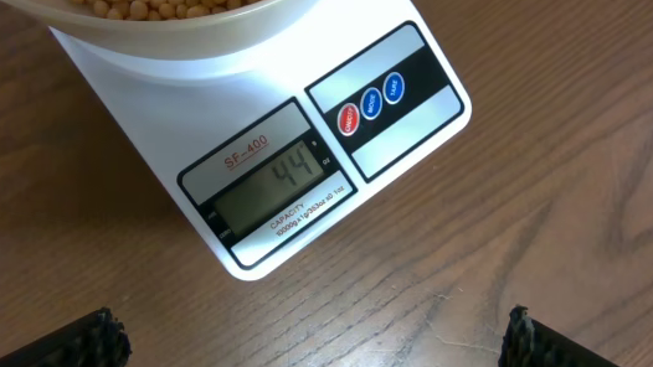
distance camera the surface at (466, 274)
Depth: 22.1cm.
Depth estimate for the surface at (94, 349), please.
I'd estimate 8.5cm.
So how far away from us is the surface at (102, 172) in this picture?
It's roughly 19.4cm from the lens.
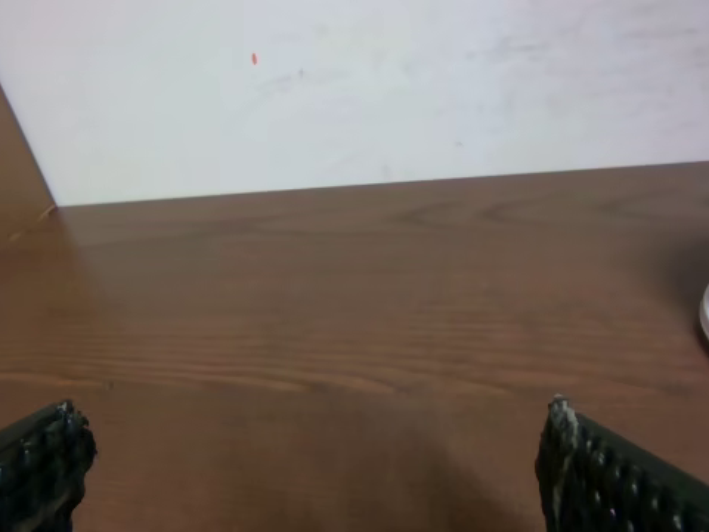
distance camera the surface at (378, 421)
Depth: 29.4cm.
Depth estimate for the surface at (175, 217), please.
I'd estimate 58.5cm.
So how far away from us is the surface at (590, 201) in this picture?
It's roughly 51.3cm from the lens.
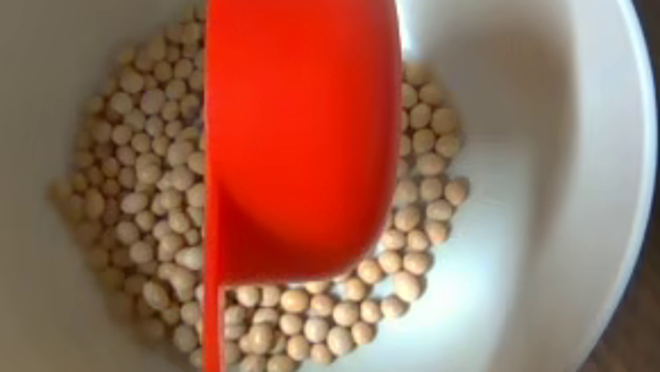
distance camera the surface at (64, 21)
Depth: 19.9cm.
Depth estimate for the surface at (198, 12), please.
I'd estimate 22.4cm.
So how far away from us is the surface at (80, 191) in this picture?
It's roughly 21.4cm from the lens.
